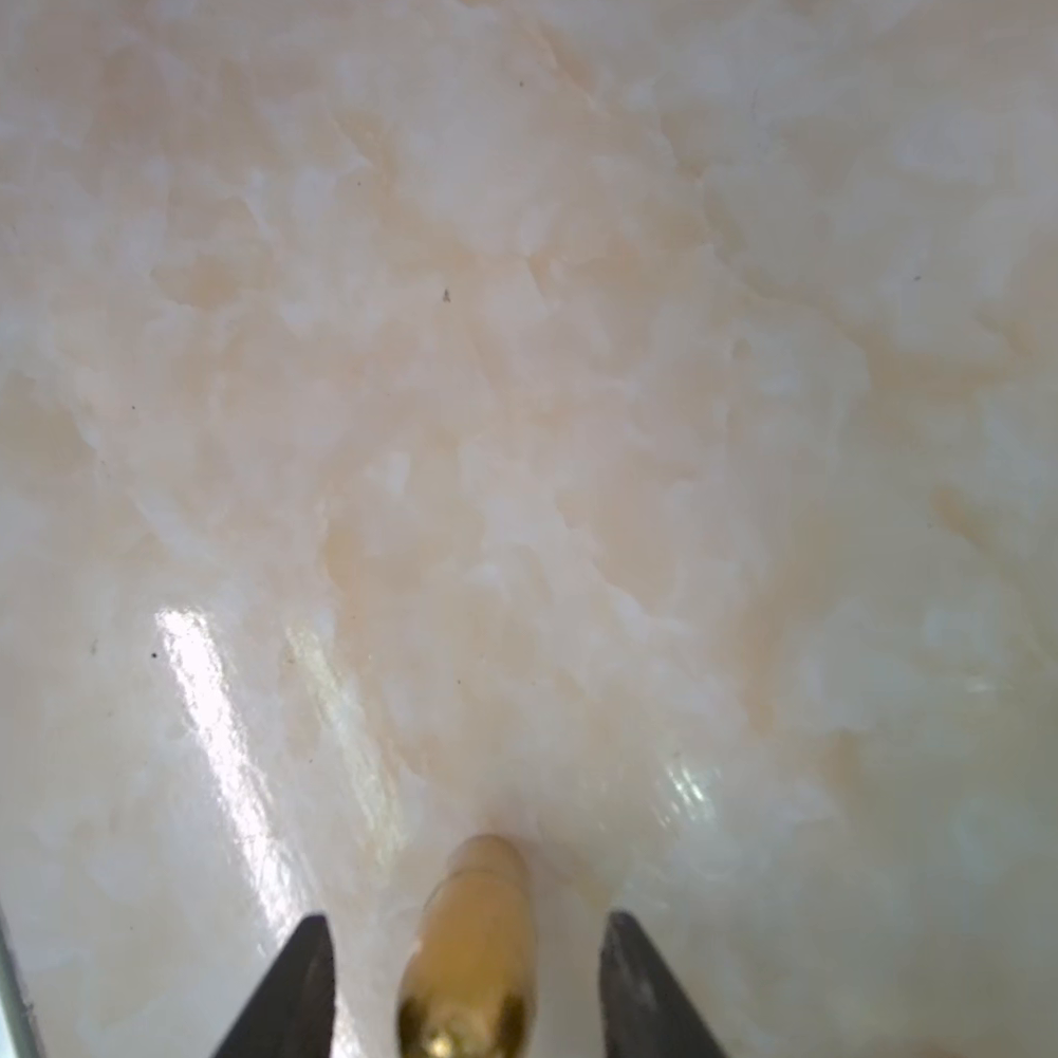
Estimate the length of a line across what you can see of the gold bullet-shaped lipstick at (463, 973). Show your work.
Actual size ≈ 1.7 cm
Endpoints: (406, 967), (535, 981)
Apparent size = √((535 − 406)² + (981 − 967)²) = 130 px
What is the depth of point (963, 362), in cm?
16.1
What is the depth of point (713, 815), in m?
0.149
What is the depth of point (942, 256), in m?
0.166
